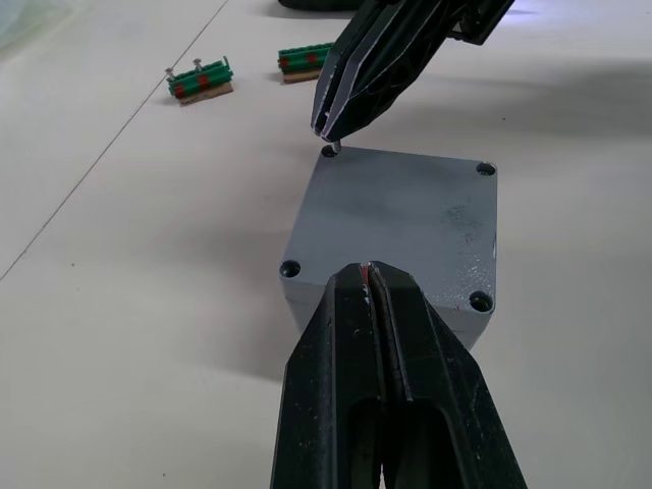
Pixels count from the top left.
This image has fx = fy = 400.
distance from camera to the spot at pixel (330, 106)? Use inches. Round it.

~6 inches.

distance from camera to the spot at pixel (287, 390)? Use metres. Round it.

~0.06 metres.

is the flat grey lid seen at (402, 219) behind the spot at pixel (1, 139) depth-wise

No.

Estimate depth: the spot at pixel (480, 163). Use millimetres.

~165 millimetres.

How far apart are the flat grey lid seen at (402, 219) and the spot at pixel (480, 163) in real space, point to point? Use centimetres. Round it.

~4 centimetres.

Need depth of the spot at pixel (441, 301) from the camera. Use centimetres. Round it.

~13 centimetres.

